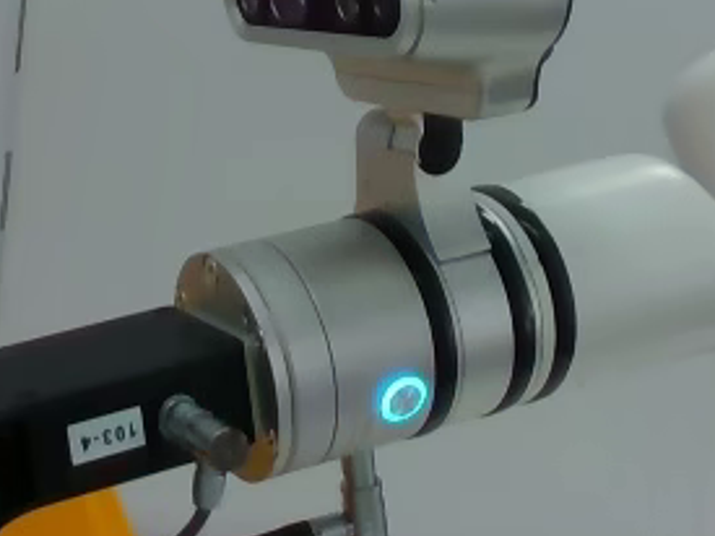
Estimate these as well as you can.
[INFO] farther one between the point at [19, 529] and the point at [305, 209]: point at [305, 209]
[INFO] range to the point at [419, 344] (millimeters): 414
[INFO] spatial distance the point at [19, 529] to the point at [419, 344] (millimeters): 195
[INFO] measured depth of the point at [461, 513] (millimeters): 838
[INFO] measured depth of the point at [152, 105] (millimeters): 847
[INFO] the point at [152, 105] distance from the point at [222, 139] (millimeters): 43
